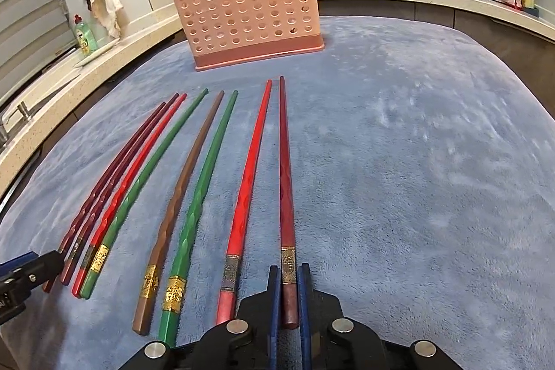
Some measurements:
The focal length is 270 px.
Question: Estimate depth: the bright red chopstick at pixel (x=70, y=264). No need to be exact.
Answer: Around 144 millimeters

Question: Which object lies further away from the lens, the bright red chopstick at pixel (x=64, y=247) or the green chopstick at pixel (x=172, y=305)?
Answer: The bright red chopstick

